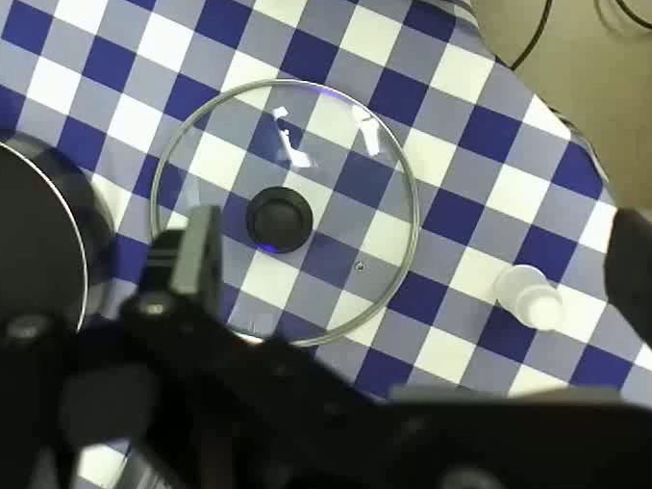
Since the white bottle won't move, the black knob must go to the right in the image to meet it.
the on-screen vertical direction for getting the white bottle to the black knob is up
